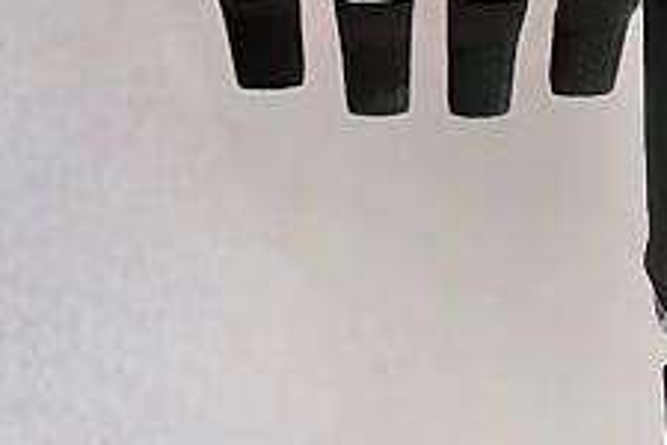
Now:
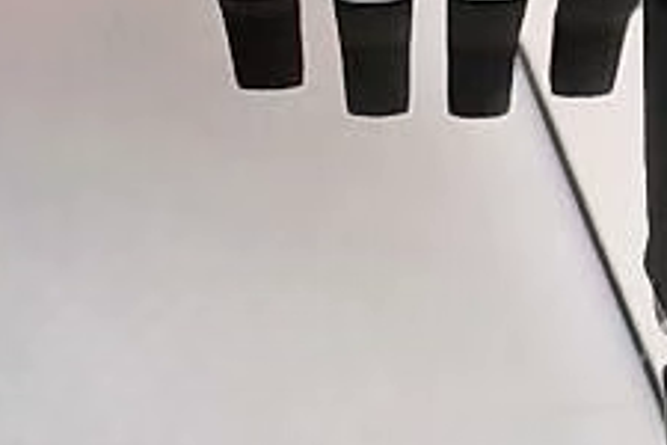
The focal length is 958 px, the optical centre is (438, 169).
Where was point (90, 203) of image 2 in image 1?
[362, 233]
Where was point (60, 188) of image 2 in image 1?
[340, 211]
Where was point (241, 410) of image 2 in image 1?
out of view
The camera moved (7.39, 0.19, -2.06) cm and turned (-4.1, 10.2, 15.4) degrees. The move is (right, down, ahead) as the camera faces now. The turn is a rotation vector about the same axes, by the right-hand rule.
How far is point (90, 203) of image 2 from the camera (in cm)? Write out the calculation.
In image 1: (362, 233)
Lens distortion: small
Corrected for the turn = (362, 233) rotated by (4.1, -10.2, -15.4) degrees = (200, 207)
Shift in x = 200 - 90 = 110 px
Pixels from centre = 200 - 438 = -238 px
Depth = (focal length · move right - pixels from centre · move ahead) / shift = (958 · 7.39 - (-238) · (-2.06)) / 110 = (7079.62 - 490.28) / 110 = 6589.34 / 110 = 59.9 cm
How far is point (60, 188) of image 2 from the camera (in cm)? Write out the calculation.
In image 1: (340, 211)
Lens distortion: small
Corrected for the turn = (340, 211) rotated by (4.1, -10.2, -15.4) degrees = (171, 192)
Shift in x = 171 - 60 = 111 px
Pixels from centre = 171 - 438 = -267 px
Depth = (focal length · move right - pixels from centre · move ahead) / shift = (958 · 7.39 - (-267) · (-2.06)) / 111 = (7079.62 - 550.02) / 111 = 6529.6 / 111 = 58.8 cm
